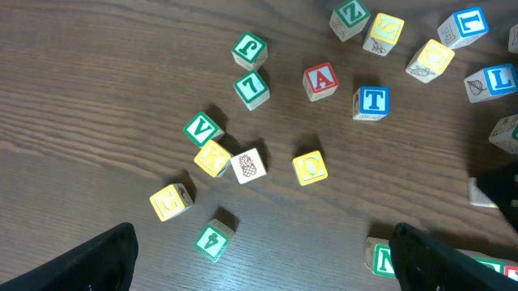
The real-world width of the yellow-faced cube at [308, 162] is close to 31 mm.
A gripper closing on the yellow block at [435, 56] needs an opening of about 30 mm.
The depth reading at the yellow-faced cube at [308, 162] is 275 mm.
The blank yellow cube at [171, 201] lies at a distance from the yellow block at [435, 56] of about 322 mm.
